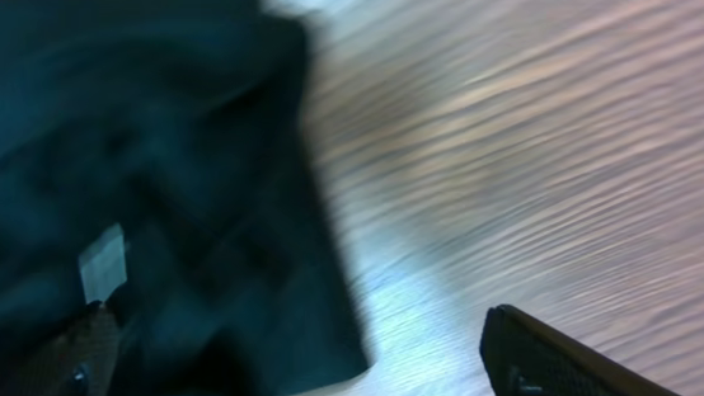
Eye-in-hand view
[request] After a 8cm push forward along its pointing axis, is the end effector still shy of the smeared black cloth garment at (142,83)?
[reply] yep
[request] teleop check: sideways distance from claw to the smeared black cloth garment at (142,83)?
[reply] left: 3.3in
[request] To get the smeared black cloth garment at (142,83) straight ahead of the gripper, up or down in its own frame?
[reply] up
